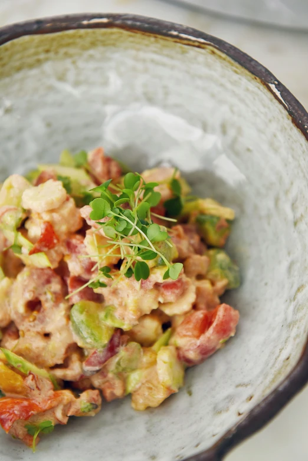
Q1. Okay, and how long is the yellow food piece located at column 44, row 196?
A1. 1.6 centimeters

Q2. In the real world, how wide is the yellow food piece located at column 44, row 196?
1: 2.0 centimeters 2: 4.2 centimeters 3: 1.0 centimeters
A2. 3

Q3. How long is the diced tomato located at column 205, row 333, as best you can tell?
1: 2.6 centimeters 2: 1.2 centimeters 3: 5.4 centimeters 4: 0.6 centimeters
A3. 1

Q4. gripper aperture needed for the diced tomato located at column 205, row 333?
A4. 1.6 centimeters

